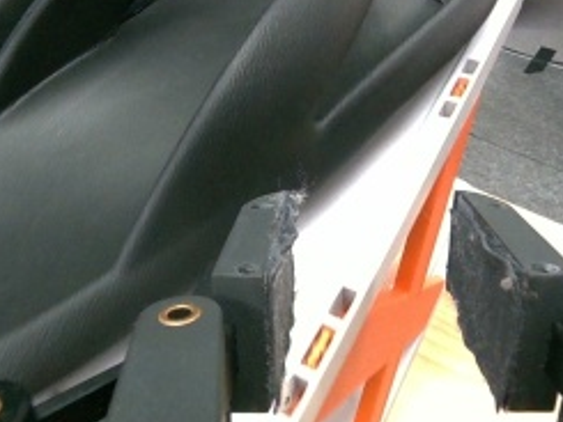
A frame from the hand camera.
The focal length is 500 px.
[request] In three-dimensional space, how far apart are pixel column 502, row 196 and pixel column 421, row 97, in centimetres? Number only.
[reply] 105.8
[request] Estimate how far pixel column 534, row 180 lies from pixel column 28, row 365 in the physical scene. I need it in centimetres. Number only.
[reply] 120.7
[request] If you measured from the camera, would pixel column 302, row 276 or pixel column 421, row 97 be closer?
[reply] pixel column 302, row 276
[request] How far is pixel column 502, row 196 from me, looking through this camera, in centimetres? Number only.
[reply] 112.0
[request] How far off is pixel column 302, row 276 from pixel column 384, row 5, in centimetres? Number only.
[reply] 10.4
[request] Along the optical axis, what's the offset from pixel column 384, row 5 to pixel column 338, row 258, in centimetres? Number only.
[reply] -3.7
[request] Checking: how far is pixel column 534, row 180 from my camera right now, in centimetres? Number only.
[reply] 113.2
